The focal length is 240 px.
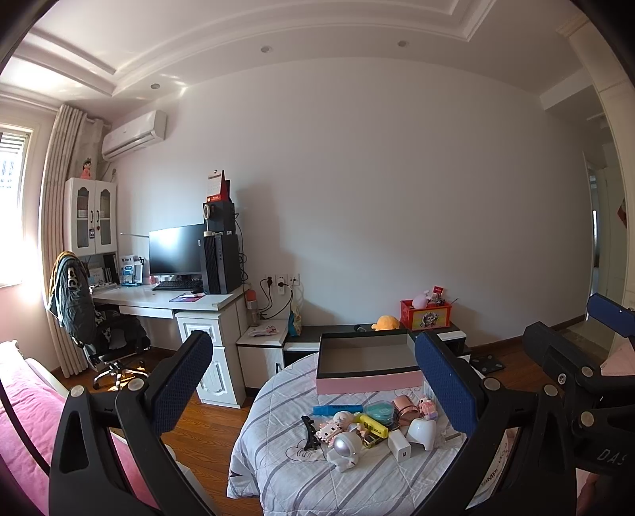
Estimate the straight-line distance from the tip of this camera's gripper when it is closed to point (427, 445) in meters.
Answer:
0.361

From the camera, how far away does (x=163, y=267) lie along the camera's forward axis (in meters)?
1.656

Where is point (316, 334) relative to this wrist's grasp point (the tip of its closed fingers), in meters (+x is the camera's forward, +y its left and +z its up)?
(1.488, -0.028, -0.461)

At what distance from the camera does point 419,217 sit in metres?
1.632

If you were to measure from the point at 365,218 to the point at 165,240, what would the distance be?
4.949ft

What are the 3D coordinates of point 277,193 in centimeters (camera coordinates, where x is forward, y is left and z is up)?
(170.0, 24.7, 48.7)

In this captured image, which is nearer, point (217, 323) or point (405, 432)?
point (405, 432)

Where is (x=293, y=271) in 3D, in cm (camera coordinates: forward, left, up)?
(173.8, 12.9, -7.4)

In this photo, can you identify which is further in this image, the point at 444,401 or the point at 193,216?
the point at 193,216

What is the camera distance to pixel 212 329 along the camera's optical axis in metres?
1.244

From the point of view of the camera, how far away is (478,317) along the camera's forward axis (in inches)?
64.97

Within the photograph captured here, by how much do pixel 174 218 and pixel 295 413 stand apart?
186.9cm

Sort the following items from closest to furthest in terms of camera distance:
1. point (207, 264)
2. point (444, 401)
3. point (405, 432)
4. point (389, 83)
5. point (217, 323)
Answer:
point (444, 401), point (405, 432), point (217, 323), point (207, 264), point (389, 83)

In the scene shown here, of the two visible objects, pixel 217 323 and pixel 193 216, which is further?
pixel 193 216

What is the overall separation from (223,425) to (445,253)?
6.281ft

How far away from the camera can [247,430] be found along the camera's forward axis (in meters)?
0.386

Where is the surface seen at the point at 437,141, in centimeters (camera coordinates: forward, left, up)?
(156.1, -97.6, 93.4)

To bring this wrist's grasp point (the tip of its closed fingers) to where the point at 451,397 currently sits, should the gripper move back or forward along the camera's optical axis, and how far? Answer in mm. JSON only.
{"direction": "back", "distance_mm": 60}

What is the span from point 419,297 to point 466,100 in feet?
5.837

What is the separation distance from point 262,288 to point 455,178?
5.557ft

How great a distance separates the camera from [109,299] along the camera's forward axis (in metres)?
1.323

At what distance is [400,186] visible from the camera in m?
1.625

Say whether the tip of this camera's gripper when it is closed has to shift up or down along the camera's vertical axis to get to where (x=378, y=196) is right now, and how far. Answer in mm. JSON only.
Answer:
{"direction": "up", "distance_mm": 494}

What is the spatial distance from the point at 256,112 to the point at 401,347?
74.40 inches

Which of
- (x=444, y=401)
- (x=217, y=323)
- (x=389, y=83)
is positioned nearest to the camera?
(x=444, y=401)

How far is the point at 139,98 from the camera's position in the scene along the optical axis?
158.3 centimetres

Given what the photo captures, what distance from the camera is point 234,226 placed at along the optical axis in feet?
5.345
